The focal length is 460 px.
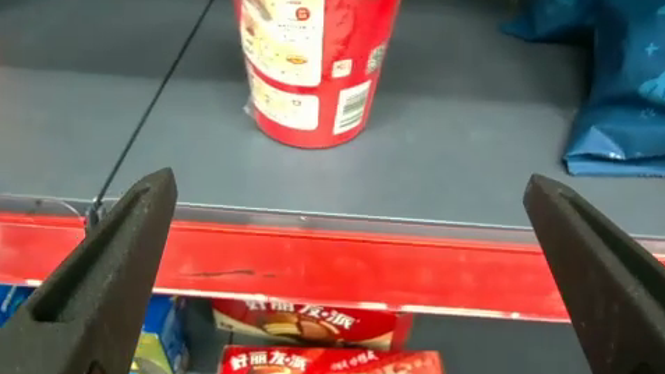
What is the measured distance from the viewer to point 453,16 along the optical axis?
0.436m

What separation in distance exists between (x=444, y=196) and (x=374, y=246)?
0.168 feet

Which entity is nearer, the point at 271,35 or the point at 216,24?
the point at 271,35

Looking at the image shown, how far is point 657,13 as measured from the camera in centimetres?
25.5

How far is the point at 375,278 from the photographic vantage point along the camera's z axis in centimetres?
23.6

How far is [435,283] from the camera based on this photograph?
0.236 m

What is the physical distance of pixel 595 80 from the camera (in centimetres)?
29.6

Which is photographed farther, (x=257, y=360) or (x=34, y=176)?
(x=257, y=360)

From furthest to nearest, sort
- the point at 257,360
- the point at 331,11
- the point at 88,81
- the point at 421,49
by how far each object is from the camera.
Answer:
the point at 257,360, the point at 421,49, the point at 88,81, the point at 331,11

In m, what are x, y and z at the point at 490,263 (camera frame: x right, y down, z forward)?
(0.079, 0.038, 0.231)

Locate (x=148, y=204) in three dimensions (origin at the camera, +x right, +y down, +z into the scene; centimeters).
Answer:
(-4.3, 0.4, 10.4)

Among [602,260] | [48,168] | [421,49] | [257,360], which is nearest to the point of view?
[602,260]

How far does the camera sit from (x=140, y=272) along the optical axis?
0.320 ft

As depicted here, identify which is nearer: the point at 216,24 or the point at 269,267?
the point at 269,267

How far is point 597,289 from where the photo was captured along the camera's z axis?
0.303 feet

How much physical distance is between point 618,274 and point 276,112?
19.8 cm

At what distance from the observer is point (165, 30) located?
372 mm

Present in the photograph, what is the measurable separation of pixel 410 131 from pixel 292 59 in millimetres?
100

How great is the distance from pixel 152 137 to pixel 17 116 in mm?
91

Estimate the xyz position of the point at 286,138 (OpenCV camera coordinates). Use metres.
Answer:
(-0.027, -0.028, 0.268)

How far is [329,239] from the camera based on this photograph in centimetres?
22.9

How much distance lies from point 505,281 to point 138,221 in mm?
193

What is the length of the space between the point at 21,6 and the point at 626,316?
48.5cm
